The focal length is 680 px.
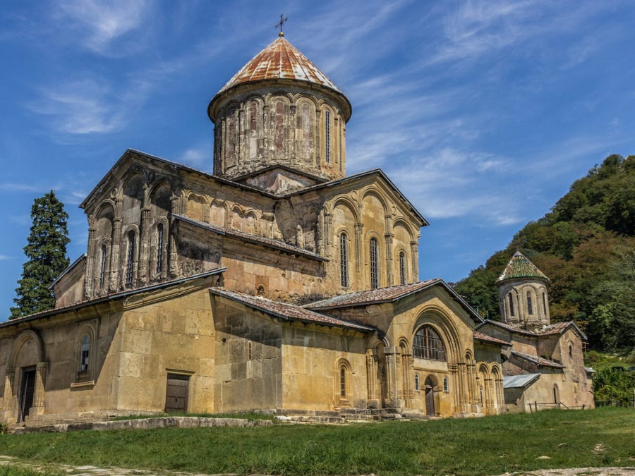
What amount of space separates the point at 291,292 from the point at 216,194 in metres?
5.07

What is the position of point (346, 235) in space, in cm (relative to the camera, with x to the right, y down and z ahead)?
(124, -10, 2977)

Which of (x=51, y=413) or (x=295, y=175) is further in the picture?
(x=295, y=175)

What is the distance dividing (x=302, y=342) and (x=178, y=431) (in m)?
6.86

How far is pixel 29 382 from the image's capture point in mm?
24430

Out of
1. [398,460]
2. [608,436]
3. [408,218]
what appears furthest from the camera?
[408,218]

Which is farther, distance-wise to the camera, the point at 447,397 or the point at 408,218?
the point at 408,218

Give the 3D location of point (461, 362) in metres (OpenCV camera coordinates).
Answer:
(5.44, 4.74, 26.13)

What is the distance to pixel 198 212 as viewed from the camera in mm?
26921

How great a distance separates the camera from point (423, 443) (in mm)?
13127

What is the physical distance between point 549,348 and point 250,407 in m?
29.1

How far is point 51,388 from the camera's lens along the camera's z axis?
22887 mm

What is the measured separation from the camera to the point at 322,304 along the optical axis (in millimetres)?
26179

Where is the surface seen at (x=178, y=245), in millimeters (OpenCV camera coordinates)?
(-5285, 292, 25593)

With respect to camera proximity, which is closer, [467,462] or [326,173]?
[467,462]

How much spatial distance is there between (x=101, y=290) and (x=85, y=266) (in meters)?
2.70

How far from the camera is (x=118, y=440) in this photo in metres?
14.8

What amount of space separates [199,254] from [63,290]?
10978 millimetres

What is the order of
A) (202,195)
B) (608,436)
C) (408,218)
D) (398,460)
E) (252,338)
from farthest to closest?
(408,218) > (202,195) > (252,338) > (608,436) > (398,460)

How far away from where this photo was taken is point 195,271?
2498 cm

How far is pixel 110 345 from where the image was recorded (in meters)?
21.0

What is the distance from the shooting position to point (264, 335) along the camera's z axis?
2191 cm

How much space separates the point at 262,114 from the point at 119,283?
35.3 ft
